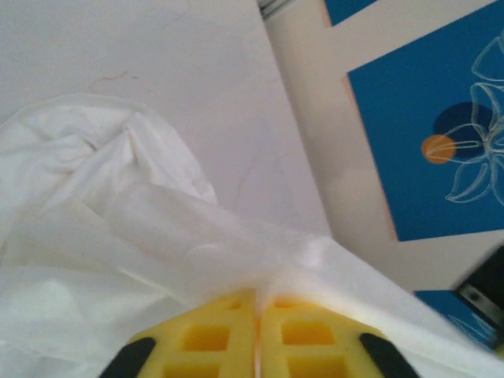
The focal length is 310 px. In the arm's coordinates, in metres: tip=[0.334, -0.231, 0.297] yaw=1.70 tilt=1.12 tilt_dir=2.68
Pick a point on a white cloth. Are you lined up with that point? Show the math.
White cloth: pixel (75, 172)
Going straight down, the gripper lands at: (36, 312)
Error right in the picture ~ 0.019 m
Error up in the picture ~ 0.142 m
Picture right, in the arm's axes = (cos(yaw), sin(yaw)) = (cos(1.70), sin(1.70)) = (-0.129, 0.992)
Picture up, in the arm's axes = (-sin(yaw), cos(yaw)) = (-0.992, -0.129)
Move = error right * picture right + error up * picture up = 0.019 * (-0.129, 0.992) + 0.142 * (-0.992, -0.129) = (-0.143, 0.001) m
New position = tip + move = (0.334, -0.231) + (-0.143, 0.001) = (0.191, -0.230) m
Distance to move = sqrt((-0.143)**2 + 0.001**2) = 0.143 m
Lined up (within 0.02 m)? 0.143 >= 0.02, so no
